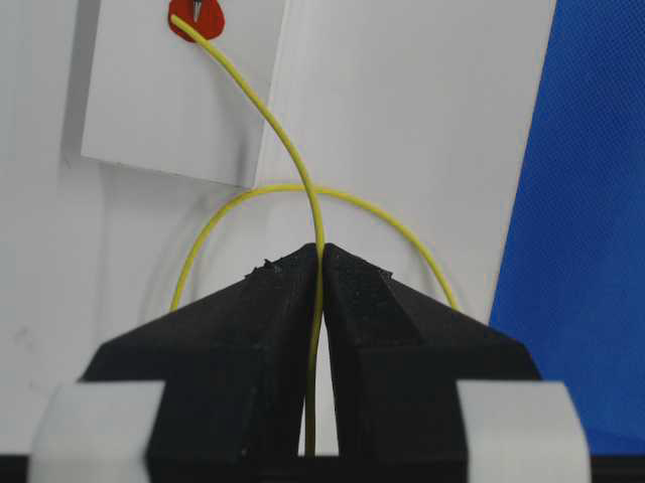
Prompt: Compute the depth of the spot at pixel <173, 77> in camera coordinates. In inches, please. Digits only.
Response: 7.7

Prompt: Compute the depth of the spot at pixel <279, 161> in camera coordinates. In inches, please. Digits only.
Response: 8.6

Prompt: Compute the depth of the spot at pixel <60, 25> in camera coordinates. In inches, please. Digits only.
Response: 8.2

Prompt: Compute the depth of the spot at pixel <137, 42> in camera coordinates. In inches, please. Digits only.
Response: 7.6

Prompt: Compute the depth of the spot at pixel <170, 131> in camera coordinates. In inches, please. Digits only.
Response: 7.8

